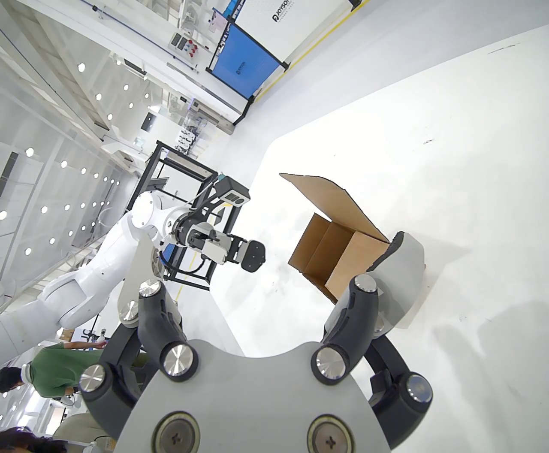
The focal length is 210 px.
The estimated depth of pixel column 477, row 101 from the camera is 0.8 feet.
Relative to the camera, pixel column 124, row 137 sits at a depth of 15.7 feet.
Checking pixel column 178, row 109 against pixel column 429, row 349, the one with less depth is pixel column 429, row 349.
